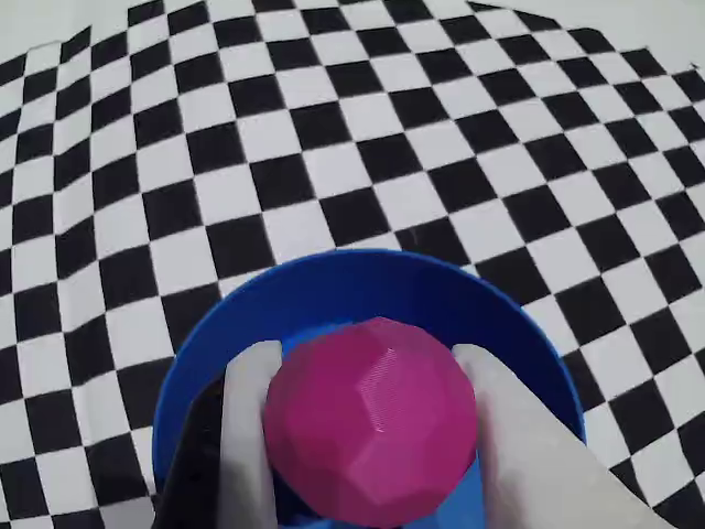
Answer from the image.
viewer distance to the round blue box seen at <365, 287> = 16.6cm
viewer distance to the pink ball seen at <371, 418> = 7.7cm
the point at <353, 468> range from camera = 7.6cm
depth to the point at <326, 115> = 22.3cm
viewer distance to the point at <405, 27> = 25.3cm
